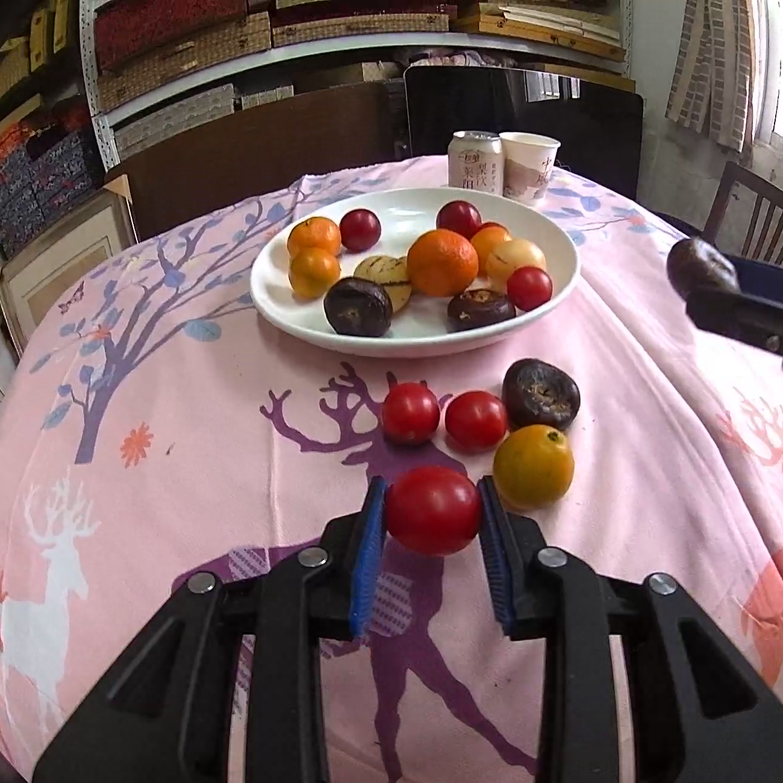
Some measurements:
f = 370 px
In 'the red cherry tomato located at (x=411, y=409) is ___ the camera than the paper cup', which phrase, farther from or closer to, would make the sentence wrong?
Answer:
farther from
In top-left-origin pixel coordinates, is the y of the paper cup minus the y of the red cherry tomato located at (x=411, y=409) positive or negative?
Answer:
negative
